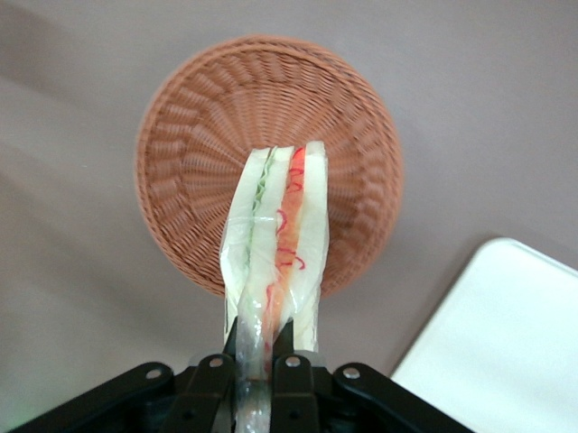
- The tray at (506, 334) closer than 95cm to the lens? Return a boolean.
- True
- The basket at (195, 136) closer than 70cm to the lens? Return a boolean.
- True
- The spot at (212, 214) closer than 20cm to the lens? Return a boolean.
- False
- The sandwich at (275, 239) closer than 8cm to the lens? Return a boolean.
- False
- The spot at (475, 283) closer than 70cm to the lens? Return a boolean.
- True
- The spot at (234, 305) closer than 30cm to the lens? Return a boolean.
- True
